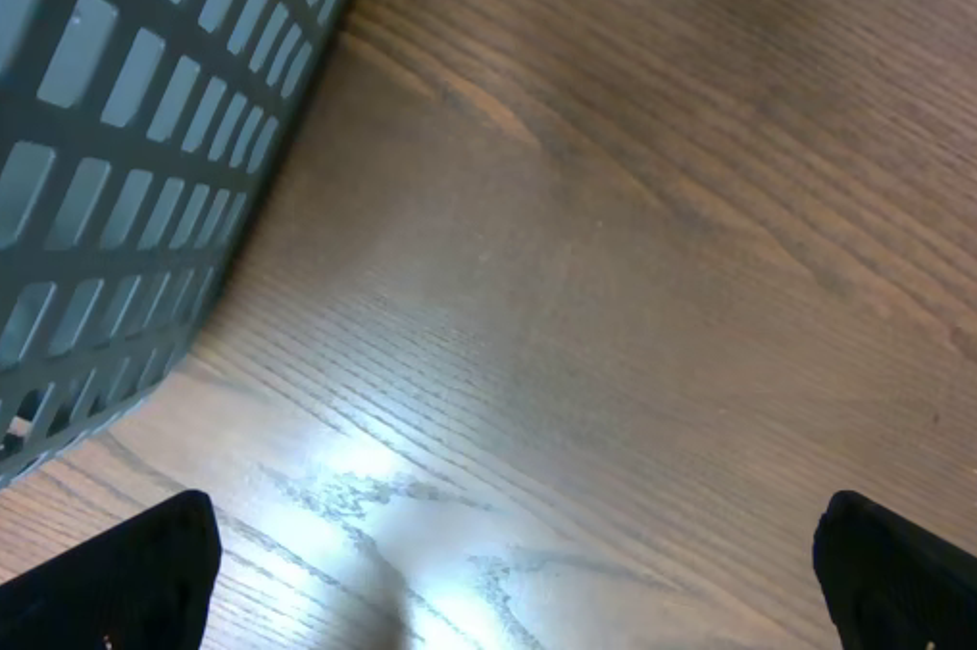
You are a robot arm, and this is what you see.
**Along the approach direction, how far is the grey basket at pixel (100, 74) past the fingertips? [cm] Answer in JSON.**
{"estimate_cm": 8.7}

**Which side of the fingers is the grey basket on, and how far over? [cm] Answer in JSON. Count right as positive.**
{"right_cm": -9.8}

